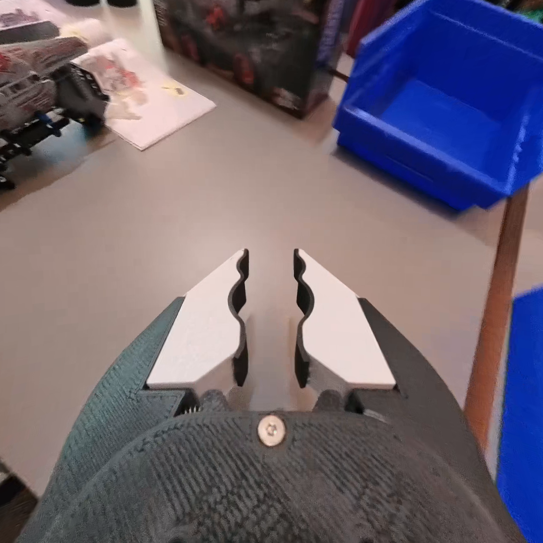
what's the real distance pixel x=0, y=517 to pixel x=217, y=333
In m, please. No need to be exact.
0.45 meters

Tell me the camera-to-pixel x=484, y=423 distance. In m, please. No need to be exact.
0.19 meters

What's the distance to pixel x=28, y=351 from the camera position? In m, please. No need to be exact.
0.17 meters

